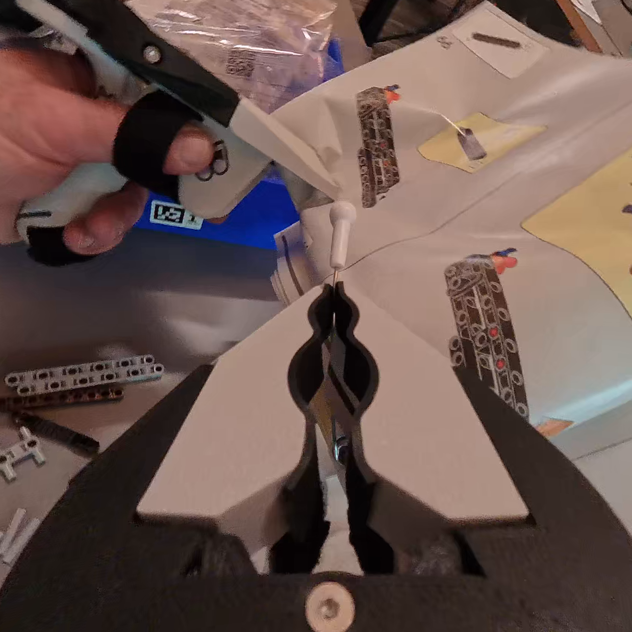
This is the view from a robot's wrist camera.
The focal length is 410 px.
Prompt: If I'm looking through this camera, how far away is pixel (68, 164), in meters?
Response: 0.187 m

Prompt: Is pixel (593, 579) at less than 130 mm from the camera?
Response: Yep

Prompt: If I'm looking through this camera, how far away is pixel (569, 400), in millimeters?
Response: 122 mm

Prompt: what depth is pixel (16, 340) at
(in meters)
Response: 0.288 m

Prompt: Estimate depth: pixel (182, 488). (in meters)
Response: 0.068 m

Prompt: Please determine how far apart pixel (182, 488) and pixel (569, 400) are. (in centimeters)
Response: 11.4 cm

